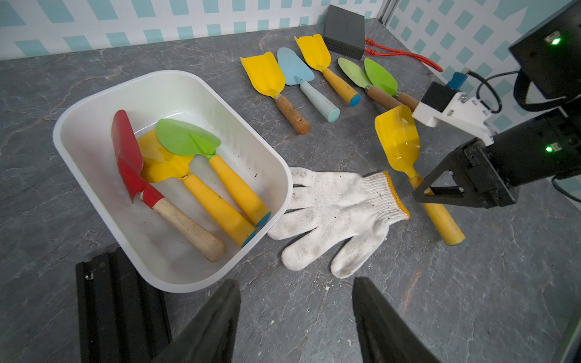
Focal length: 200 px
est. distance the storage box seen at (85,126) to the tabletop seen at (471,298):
20.5 inches.
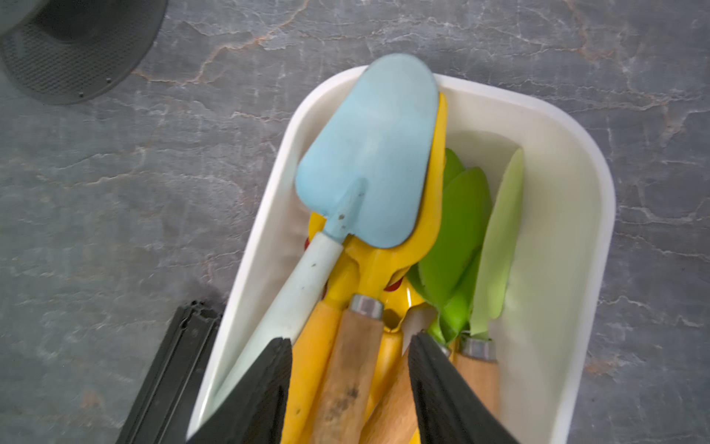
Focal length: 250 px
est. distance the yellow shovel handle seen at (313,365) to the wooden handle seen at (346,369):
0.7 inches.
